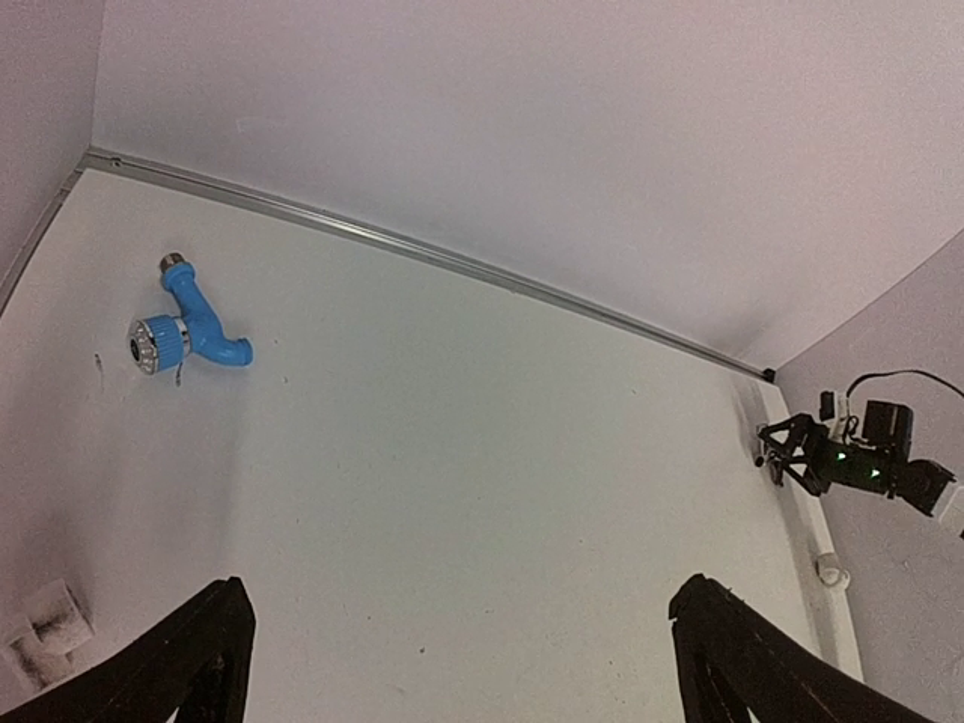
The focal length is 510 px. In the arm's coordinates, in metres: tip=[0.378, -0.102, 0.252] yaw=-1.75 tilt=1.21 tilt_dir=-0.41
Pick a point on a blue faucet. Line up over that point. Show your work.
Blue faucet: pixel (161, 339)
Where the gripper would land: (259, 661)
Error right in the picture ≈ -0.114 m
Error up in the picture ≈ 0.181 m
Picture right, in the arm's axes = (cos(yaw), sin(yaw)) = (cos(-1.75), sin(-1.75)) = (-0.178, -0.984)
Picture up, in the arm's axes = (-sin(yaw), cos(yaw)) = (0.984, -0.178)
Move = error right * picture right + error up * picture up = -0.114 * (-0.178, -0.984) + 0.181 * (0.984, -0.178) = (0.198, 0.080) m
Target = tip + move = (0.378, -0.102) + (0.198, 0.080) = (0.576, -0.022) m
Distance to move = sqrt(0.198^2 + 0.080^2) = 0.214 m
Already lined up (within 0.02 m)? 0.214 >= 0.02, so no
